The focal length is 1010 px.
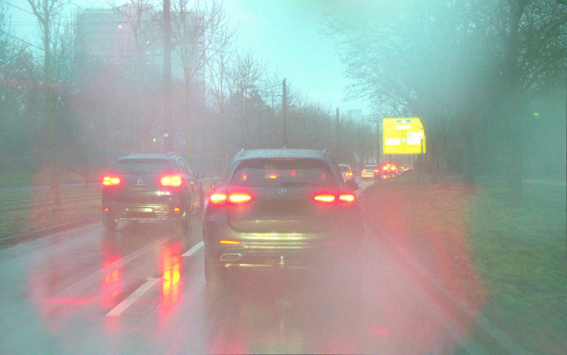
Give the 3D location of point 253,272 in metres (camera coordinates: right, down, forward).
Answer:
(-0.30, 1.06, 10.88)

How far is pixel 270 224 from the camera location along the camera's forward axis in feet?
35.6

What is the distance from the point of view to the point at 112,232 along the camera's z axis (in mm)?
20945

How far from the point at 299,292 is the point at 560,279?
2968 millimetres

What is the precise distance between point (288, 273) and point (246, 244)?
1.81 ft

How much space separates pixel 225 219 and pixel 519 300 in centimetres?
320

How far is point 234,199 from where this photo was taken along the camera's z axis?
35.6 feet

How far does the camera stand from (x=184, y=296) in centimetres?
1078

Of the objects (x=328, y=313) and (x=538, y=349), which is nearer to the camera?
(x=538, y=349)

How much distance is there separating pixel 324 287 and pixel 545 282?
2489 millimetres

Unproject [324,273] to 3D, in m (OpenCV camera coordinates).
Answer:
(0.46, 1.06, 10.85)

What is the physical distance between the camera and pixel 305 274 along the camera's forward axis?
10837 mm

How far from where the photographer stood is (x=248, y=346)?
10.8m

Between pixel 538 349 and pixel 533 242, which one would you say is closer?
pixel 538 349

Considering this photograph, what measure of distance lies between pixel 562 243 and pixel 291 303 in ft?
22.8

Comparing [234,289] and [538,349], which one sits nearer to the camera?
[538,349]

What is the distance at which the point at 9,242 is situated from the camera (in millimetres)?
17420

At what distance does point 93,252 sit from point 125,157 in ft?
6.70

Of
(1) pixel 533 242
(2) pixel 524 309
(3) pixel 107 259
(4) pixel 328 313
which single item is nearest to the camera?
(2) pixel 524 309

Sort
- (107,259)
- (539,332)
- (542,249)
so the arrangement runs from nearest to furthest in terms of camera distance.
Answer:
1. (539,332)
2. (542,249)
3. (107,259)

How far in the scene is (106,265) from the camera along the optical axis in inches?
811

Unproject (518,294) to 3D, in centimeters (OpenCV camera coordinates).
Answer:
(234, 118, 999)

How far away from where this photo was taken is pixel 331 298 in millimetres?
10781
